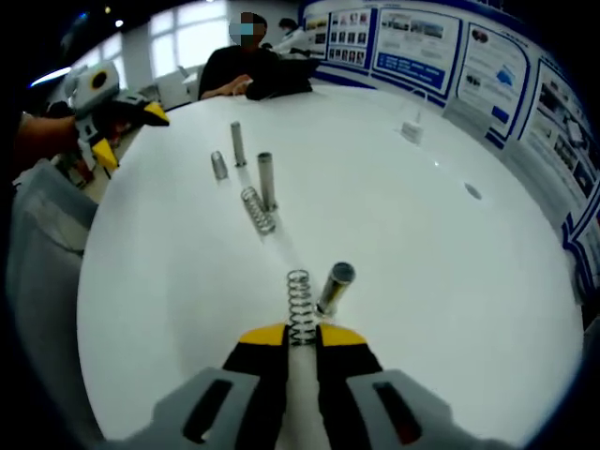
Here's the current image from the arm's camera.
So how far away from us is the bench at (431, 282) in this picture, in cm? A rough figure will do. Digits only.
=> 14
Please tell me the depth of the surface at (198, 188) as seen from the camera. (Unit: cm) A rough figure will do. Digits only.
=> 20
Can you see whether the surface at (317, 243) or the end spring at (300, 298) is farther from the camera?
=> surface at (317, 243)
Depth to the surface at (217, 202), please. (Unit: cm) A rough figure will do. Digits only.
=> 19
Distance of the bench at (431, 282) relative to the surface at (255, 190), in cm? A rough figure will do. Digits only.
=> 19
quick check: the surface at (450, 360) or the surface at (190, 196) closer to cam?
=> surface at (450, 360)
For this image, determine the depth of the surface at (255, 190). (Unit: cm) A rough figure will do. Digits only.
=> 19
